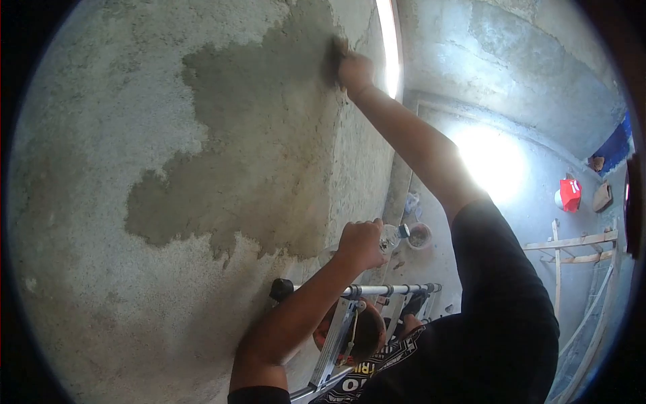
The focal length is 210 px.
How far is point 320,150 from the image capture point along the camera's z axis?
0.440 metres

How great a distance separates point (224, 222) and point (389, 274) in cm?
196.2

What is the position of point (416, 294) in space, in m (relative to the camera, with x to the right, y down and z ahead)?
(0.587, 0.555, 1.117)

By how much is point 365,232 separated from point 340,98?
33.4cm

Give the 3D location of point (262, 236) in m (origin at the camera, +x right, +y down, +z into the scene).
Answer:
(-0.096, 0.048, 0.315)

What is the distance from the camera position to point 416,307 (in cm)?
106.8

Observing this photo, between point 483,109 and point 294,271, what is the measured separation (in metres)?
2.785

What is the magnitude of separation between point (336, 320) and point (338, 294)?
0.278 meters

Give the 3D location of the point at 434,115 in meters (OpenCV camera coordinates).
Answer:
(1.425, -1.158, 2.205)

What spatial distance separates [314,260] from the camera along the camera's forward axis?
56.9 cm

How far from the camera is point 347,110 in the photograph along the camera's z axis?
1.752 ft

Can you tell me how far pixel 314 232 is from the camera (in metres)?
0.522

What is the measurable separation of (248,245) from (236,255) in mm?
27

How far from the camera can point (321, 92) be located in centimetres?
37.4

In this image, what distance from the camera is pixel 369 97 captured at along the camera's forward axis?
31.8cm

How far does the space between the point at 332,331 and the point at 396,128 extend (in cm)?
56.4

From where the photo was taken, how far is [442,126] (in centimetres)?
222.2

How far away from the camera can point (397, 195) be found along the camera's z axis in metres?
2.018
